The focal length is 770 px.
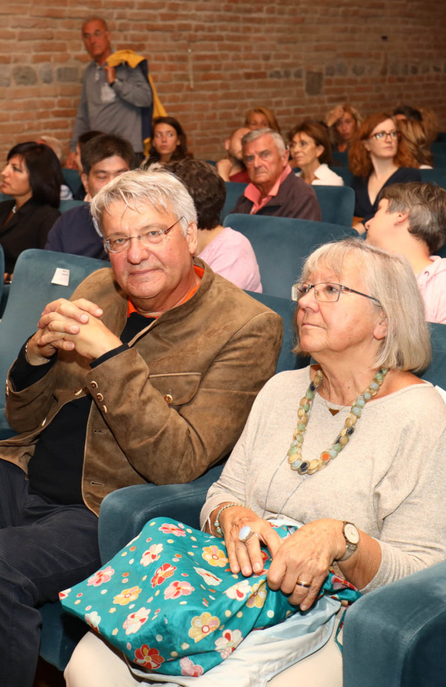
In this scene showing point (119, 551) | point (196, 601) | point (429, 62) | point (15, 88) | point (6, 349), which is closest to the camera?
point (196, 601)

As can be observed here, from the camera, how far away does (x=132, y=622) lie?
4.24ft

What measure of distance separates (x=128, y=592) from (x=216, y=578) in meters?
0.16

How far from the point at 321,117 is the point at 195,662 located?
8231 mm

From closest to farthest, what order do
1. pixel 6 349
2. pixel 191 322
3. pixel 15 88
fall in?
pixel 191 322, pixel 6 349, pixel 15 88

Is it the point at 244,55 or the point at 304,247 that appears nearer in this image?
the point at 304,247

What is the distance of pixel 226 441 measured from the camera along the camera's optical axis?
69.9 inches

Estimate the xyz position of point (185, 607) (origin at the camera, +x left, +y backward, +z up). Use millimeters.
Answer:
(61, -1257, -431)

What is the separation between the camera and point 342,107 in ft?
23.0

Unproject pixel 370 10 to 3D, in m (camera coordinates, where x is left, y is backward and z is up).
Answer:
(-1.75, -9.11, 3.95)

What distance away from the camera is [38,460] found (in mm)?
1959

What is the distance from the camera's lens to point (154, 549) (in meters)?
1.41

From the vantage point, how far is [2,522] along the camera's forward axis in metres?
1.91

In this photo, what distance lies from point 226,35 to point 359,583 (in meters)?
7.06

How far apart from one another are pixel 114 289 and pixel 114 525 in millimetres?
724

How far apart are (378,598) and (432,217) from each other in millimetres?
1445

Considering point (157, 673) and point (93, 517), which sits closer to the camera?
point (157, 673)

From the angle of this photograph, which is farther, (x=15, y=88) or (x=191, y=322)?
(x=15, y=88)

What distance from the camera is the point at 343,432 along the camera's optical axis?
1.54 metres

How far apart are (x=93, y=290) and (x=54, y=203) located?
7.48ft

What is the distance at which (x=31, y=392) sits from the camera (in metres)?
1.96

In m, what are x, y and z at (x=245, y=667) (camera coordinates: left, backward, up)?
(-0.04, -1.28, -0.54)

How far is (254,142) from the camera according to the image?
416 cm
